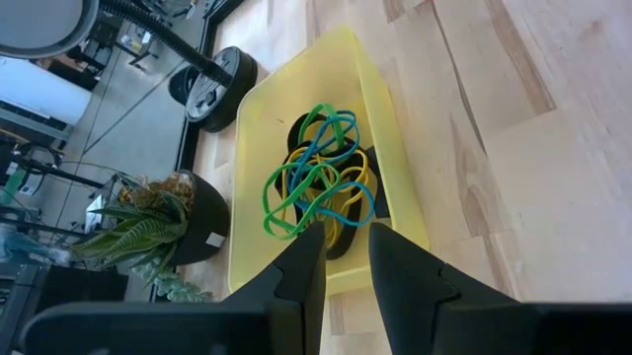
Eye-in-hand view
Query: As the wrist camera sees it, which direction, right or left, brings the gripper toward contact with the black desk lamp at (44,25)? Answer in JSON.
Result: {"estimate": "left"}
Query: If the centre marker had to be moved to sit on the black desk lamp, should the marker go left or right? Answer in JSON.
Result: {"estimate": "left"}
